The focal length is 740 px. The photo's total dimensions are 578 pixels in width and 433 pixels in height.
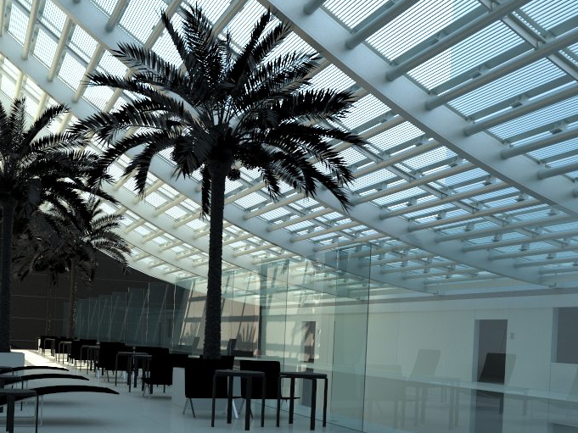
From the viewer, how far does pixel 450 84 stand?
563 inches

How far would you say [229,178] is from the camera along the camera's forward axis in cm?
1391

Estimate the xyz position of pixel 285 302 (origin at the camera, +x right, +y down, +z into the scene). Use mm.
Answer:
(-56, 1506, 12889)

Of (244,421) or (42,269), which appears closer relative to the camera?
(244,421)

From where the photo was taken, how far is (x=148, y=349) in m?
18.4

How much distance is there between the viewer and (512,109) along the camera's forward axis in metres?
13.7

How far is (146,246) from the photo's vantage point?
36.6 metres

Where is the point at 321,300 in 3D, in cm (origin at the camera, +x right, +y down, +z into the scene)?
(51, 132, 1167)

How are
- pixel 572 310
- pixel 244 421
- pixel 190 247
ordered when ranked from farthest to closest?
1. pixel 190 247
2. pixel 244 421
3. pixel 572 310

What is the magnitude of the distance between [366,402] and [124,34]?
12209 millimetres

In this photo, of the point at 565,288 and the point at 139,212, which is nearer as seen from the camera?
the point at 565,288

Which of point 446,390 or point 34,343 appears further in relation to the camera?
point 34,343

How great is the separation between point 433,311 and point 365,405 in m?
1.97

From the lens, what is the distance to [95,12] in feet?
60.7

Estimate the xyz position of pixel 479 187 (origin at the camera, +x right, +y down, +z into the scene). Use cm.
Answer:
(424, -59, 1711)

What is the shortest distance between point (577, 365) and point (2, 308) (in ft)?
44.9

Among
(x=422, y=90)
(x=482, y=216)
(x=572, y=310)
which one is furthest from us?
(x=482, y=216)

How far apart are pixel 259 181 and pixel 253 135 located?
33.1ft

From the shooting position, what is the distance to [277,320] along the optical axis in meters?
12.8

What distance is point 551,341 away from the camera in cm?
709

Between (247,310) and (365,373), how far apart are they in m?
4.87

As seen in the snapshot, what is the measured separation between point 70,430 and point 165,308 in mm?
11914

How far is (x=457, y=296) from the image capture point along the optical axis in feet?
27.9
